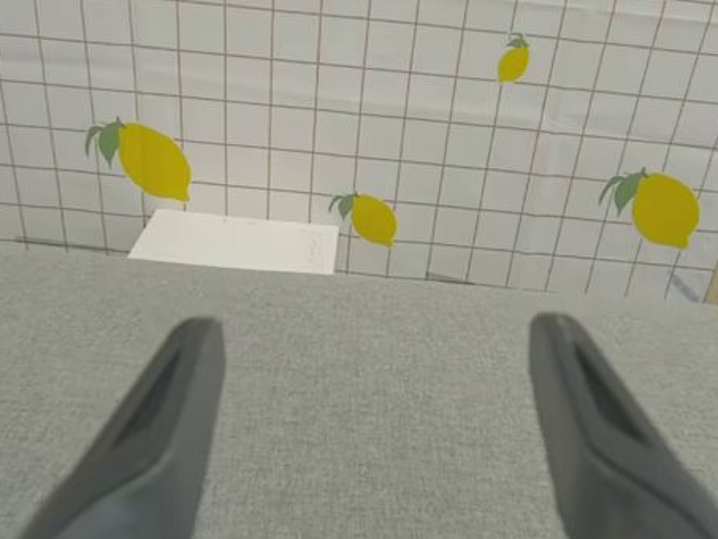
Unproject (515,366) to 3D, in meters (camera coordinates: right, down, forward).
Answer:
(0.067, 0.042, 0.330)

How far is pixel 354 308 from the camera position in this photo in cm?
37.1

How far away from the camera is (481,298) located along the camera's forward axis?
397mm

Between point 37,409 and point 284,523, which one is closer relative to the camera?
point 284,523

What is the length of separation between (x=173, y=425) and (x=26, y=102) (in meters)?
0.872

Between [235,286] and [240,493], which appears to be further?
[235,286]

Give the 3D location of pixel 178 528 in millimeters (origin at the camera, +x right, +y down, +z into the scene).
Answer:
(-20, 29, 84)

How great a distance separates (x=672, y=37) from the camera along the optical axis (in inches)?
31.62

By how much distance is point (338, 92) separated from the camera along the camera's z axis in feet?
2.758

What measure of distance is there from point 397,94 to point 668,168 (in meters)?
0.317

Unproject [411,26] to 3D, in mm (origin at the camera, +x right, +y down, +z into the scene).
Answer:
(54, -252, 804)

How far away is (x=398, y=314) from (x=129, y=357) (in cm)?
12.6

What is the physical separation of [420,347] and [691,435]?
0.372 feet

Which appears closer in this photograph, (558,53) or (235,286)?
(235,286)

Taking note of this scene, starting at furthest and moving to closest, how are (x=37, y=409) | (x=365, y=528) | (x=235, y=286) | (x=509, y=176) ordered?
(x=509, y=176) > (x=235, y=286) > (x=37, y=409) > (x=365, y=528)

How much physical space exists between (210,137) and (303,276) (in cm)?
51.0

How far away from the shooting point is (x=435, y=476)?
26.4cm

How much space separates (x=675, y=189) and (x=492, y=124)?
0.746ft

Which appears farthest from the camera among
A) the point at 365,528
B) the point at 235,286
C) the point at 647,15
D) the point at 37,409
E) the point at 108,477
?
the point at 647,15

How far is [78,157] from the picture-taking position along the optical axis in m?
0.890

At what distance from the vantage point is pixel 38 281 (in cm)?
37.8

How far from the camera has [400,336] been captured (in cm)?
35.0

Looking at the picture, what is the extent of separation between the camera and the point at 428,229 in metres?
0.923
